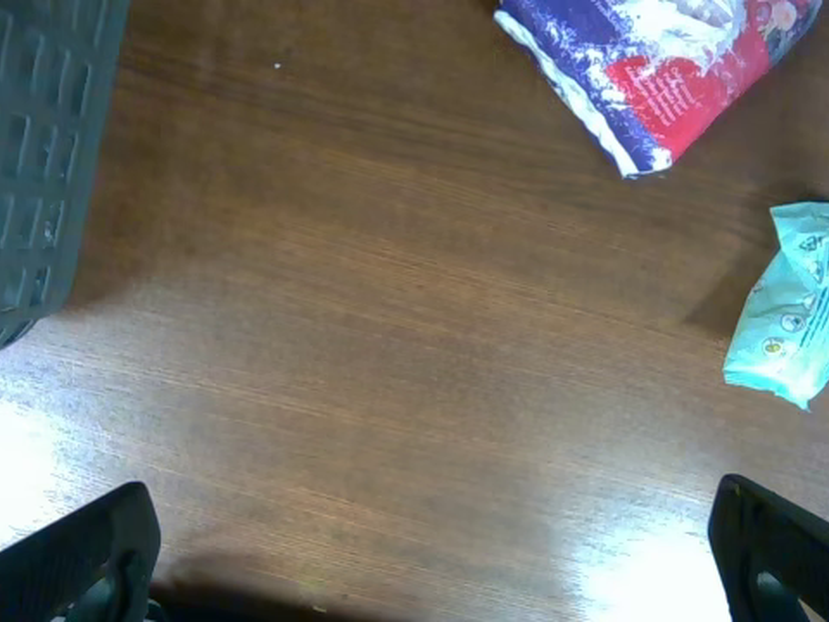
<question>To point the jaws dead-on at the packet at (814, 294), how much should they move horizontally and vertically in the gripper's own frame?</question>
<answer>Right 22.5 cm; down 6.5 cm.</answer>
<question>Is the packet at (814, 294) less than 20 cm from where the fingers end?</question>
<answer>Nope.</answer>
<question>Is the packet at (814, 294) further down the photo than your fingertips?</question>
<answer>Nope.</answer>
